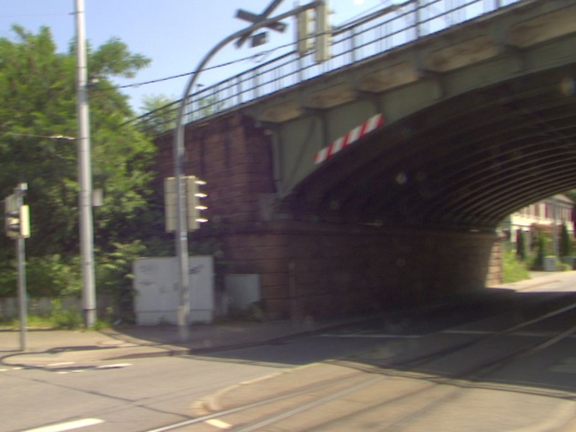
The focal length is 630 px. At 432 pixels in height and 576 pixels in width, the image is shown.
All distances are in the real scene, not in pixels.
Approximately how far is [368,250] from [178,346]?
11687 millimetres

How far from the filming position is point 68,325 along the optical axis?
15165mm

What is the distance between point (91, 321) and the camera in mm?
15195

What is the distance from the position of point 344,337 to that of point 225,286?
5.27 metres

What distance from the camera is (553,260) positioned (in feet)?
184

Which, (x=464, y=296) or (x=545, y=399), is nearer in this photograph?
(x=545, y=399)

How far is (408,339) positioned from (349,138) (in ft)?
16.8

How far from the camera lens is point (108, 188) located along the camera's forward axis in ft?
60.0

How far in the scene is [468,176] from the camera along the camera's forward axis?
80.8 feet

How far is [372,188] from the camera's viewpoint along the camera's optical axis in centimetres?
2216

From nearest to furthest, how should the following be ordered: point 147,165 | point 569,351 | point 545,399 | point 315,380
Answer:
point 545,399, point 315,380, point 569,351, point 147,165

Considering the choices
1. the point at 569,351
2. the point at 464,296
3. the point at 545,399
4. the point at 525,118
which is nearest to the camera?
the point at 545,399

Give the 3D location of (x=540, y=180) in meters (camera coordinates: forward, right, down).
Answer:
(30.93, 10.82, -1.41)

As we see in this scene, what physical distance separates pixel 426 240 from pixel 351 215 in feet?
22.8

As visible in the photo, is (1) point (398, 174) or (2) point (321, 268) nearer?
(2) point (321, 268)

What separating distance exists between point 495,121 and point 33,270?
13.2 meters

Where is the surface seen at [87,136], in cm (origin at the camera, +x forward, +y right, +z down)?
(1559, -503, -197)

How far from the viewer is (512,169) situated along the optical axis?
26816 mm

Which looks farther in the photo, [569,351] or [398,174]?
[398,174]

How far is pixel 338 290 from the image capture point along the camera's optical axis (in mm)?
20979

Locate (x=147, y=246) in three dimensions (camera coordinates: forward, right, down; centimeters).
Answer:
(1935, -435, 86)

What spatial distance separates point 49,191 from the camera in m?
18.1

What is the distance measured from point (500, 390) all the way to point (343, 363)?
8.05 ft
